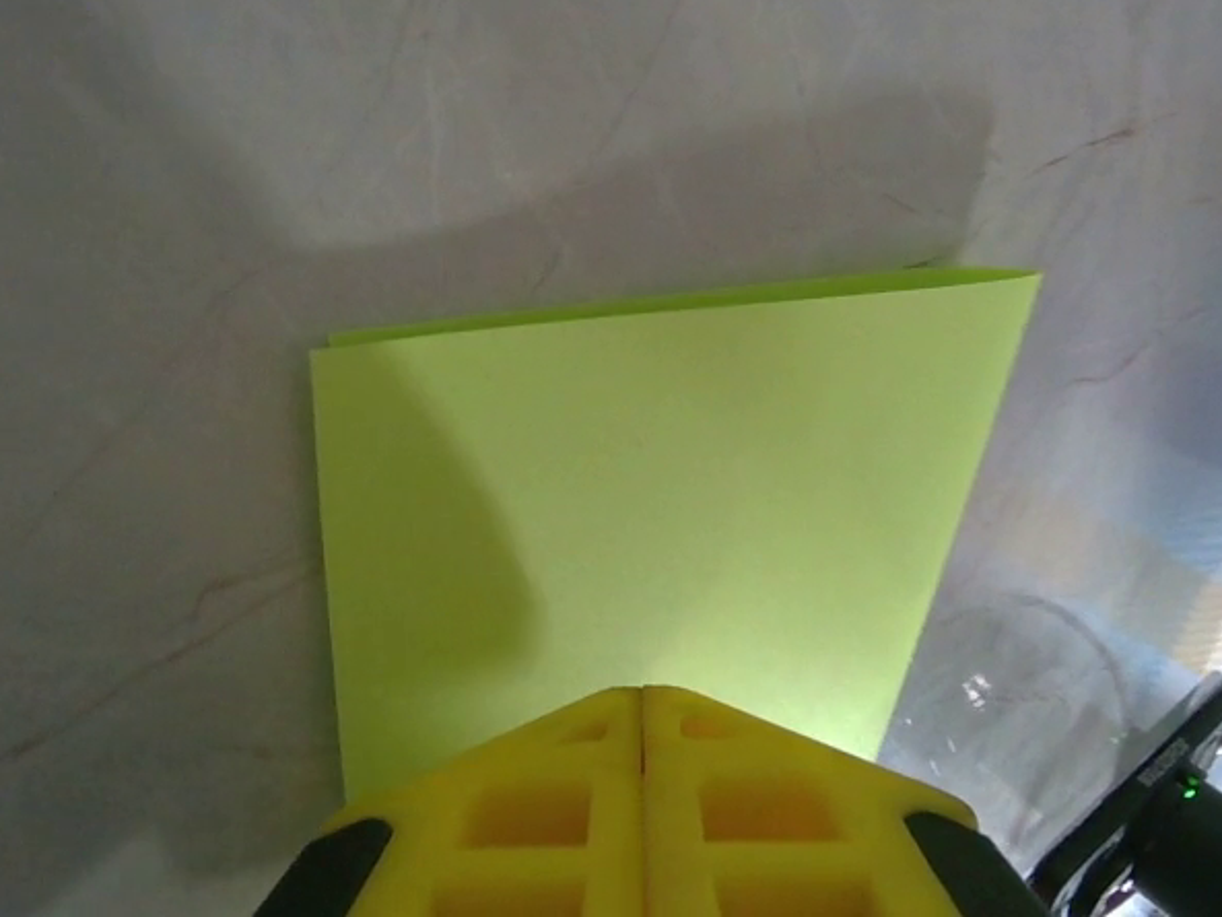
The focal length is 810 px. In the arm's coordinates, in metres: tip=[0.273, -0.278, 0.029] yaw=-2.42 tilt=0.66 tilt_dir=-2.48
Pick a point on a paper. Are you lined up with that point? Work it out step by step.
Paper: pixel (699, 493)
Spot straight below the gripper: (597, 685)
Offset right in the image ≈ 0.013 m
Offset up in the image ≈ 0.024 m
Image right, in the arm's axes = (cos(yaw), sin(yaw)) = (cos(-2.42), sin(-2.42)) = (-0.751, -0.661)
Image up, in the arm's axes = (-sin(yaw), cos(yaw)) = (0.661, -0.751)
Move = offset right × image right + offset up × image up = 0.013 × (-0.751, -0.661) + 0.024 × (0.661, -0.751) = (0.006, -0.027) m
New position = tip + move = (0.273, -0.278) + (0.006, -0.027) = (0.279, -0.305) m
Length of the move = √(0.006² + (-0.027)²) = 0.028 m
Lined up (within 0.02 m)? 0.028 ≥ 0.02, so no
